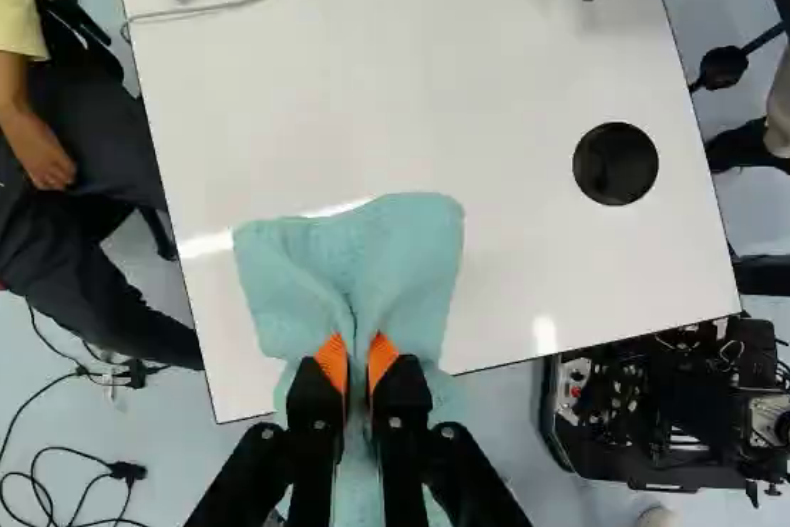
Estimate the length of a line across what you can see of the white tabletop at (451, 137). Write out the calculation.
Real size: about 58.7 cm
Edge pixels: (168, 199), (687, 86)
Size in pixels = sqrt((687 - 168)^2 + (199 - 86)^2) = 531 px
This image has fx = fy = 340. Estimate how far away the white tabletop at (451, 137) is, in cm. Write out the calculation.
Depth = focal length * real size / size in pixels = 340 * 58.7 / 531 = 37.6 cm
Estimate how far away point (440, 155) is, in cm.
37.4
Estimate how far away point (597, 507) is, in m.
1.115
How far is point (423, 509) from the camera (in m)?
0.097
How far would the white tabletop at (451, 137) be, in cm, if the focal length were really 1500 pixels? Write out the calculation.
Depth = focal length * real size / size in pixels = 1500 * 58.7 / 531 = 165.8 cm
